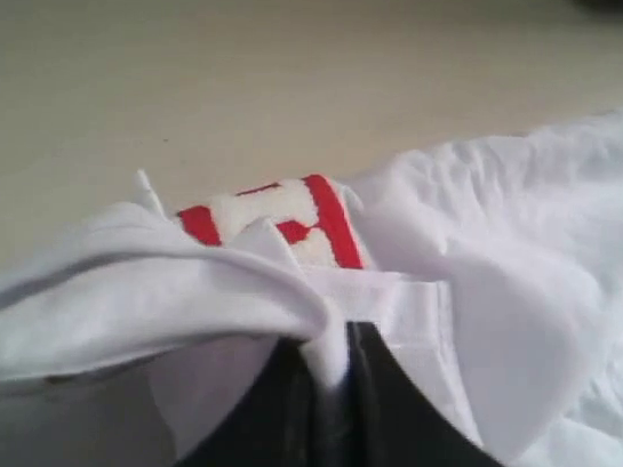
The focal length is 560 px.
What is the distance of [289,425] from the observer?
0.079 m

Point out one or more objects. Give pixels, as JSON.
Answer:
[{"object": "lettering", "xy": [295, 232]}, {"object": "T-shirt", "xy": [532, 297]}]

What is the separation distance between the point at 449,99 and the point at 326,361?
0.258 metres

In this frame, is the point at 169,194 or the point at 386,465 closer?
the point at 386,465

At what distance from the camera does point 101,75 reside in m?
0.302

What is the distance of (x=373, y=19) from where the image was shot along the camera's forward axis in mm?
341

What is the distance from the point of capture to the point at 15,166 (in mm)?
276

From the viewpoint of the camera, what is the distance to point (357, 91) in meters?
0.317

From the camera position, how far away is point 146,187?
0.273m

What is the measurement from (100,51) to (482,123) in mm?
216

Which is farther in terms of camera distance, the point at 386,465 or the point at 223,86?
the point at 223,86

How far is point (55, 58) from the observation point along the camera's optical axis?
11.94 inches

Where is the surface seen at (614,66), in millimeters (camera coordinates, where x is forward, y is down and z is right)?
(347, -104, 189)

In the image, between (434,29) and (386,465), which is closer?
(386,465)

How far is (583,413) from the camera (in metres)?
0.240

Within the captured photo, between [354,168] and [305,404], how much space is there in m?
0.222

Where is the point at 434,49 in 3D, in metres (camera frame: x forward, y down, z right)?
(0.336, -0.111, 0.075)

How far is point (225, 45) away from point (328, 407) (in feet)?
0.886
